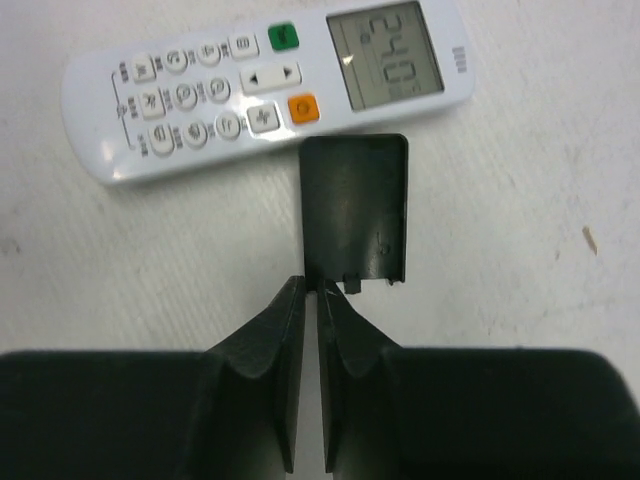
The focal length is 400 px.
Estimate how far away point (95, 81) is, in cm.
12.7
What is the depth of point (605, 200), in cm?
17.0
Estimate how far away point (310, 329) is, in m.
0.153
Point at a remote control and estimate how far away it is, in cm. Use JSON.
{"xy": [221, 94], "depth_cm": 13.0}
